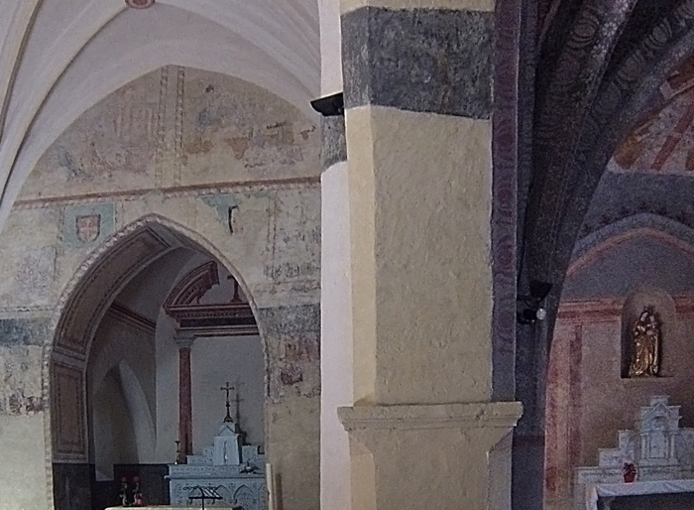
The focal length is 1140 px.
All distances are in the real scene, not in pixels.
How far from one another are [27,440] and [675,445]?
9847 mm

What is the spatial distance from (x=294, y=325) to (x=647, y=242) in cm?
577

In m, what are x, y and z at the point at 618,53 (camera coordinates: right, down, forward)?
(2.31, -1.72, 9.72)

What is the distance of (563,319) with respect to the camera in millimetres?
18142

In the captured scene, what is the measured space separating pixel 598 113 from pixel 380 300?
220 inches

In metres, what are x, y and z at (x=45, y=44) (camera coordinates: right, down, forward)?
(-4.48, -3.13, 16.74)

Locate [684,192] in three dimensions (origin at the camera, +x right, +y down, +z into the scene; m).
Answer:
(5.12, -0.95, 17.43)

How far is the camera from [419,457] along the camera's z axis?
4383mm

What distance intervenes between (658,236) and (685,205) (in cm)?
71

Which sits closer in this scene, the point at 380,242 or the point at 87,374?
the point at 380,242

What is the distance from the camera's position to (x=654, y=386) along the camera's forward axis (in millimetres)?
18078

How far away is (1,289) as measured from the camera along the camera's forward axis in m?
18.0

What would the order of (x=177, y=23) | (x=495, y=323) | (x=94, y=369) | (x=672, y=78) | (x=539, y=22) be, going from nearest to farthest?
(x=495, y=323)
(x=539, y=22)
(x=672, y=78)
(x=177, y=23)
(x=94, y=369)

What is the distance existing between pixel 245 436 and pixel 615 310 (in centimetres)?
829

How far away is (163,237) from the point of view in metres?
18.8

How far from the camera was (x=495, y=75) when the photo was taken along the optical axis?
520 cm

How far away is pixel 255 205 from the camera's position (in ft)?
56.7

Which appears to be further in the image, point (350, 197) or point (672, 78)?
point (672, 78)

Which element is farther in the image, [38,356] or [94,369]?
[94,369]

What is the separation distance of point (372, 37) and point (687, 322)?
14908mm

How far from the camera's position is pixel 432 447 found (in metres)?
4.38

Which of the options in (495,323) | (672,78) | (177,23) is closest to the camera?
(495,323)

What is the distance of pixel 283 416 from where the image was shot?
16.9 meters
